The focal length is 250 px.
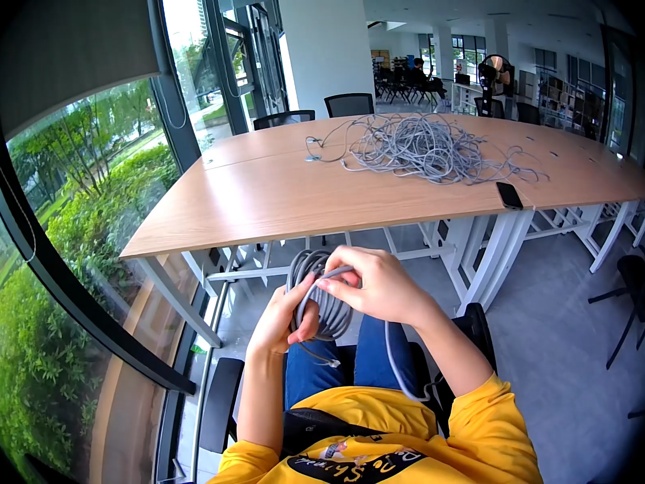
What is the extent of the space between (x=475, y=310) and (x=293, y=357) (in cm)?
48.0

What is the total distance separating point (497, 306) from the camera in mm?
1121

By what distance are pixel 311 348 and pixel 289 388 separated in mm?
123

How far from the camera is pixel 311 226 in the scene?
65.0 cm

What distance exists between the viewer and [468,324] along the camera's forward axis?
526 mm

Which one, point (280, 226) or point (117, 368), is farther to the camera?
point (117, 368)

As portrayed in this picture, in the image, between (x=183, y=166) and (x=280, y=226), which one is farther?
(x=183, y=166)

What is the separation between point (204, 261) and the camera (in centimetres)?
113.5

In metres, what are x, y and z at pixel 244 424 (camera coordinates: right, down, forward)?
(-0.109, 0.257, 0.268)

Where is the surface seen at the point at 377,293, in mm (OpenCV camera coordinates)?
(54, 51, 237)

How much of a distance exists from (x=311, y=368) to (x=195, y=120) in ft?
26.425

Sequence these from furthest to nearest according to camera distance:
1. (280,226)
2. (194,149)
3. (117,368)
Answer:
(194,149) > (117,368) > (280,226)

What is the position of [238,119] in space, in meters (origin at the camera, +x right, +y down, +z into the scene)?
(-0.885, -1.287, 2.288)

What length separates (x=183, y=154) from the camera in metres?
1.291

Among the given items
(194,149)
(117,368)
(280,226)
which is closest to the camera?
(280,226)

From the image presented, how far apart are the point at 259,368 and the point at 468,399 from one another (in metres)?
0.278

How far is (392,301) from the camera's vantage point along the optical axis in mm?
235

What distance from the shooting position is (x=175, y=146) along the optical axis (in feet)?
4.153

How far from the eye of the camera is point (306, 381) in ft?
1.748

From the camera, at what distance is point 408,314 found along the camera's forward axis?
0.768ft

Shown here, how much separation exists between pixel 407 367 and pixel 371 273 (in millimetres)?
430

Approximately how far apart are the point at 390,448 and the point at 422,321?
0.181 m
